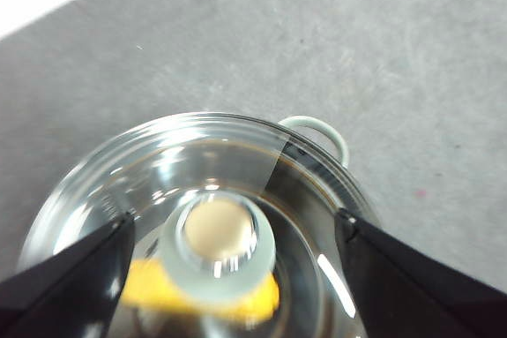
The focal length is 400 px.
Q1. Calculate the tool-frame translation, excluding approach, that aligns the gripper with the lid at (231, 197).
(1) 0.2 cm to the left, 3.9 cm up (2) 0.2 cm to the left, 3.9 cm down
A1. (2)

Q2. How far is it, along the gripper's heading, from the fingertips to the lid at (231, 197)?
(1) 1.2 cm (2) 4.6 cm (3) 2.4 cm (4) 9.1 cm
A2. (4)

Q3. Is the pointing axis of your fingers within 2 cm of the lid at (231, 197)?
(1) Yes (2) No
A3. (2)

